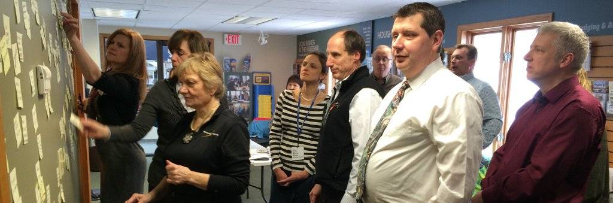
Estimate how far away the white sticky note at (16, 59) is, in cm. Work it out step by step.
Opposite edges: (13, 43), (18, 74)
Real size ≈ 7.0 cm
Size in the image = sqrt((18 - 13)^2 + (74 - 43)^2) = 31 px
Focal length ≈ 400 px
Depth = focal length * real size / size in the image = 400 * 7.0 / 31 = 90.3 cm
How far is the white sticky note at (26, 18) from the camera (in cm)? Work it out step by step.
Opposite edges: (24, 1), (29, 38)
Real size ≈ 9.5 cm
Size in the image = sqrt((29 - 24)^2 + (38 - 1)^2) = 37 px
Depth = focal length * real size / size in the image = 400 * 9.5 / 37 = 102.7 cm
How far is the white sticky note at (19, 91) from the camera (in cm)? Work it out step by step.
Opposite edges: (17, 77), (20, 109)
Real size ≈ 7.1 cm
Size in the image = sqrt((20 - 17)^2 + (109 - 77)^2) = 32 px
Depth = focal length * real size / size in the image = 400 * 7.1 / 32 = 88.8 cm
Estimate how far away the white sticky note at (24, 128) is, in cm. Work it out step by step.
Opposite edges: (23, 115), (26, 144)
Real size ≈ 6.7 cm
Size in the image = sqrt((26 - 23)^2 + (144 - 115)^2) = 29 px
Depth = focal length * real size / size in the image = 400 * 6.7 / 29 = 92.4 cm
